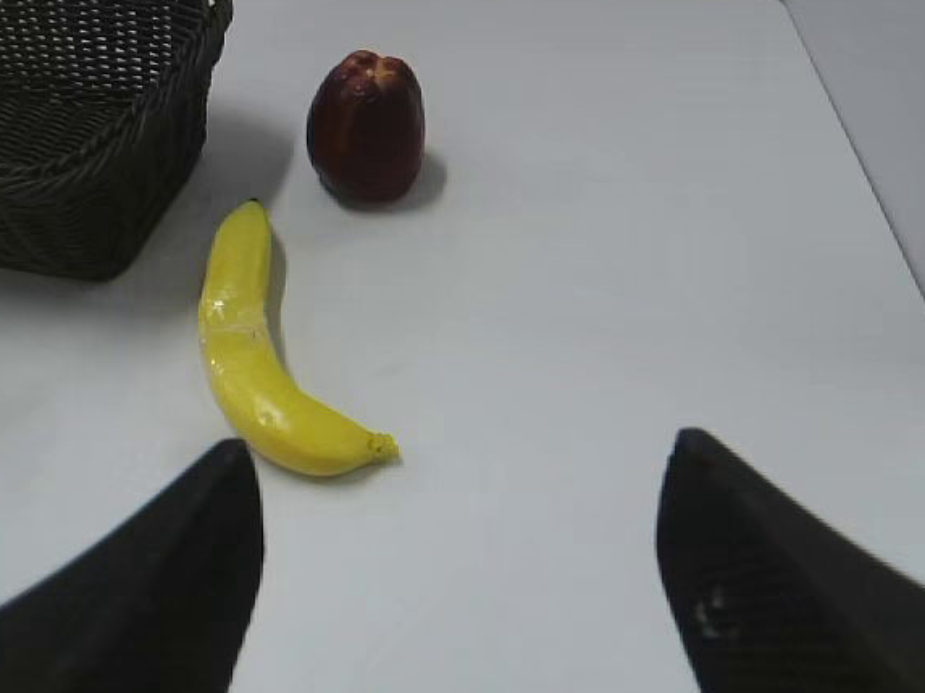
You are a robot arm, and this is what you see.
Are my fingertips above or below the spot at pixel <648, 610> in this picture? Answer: above
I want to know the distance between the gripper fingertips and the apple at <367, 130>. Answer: approx. 373 mm
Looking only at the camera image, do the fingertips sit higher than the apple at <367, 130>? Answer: no
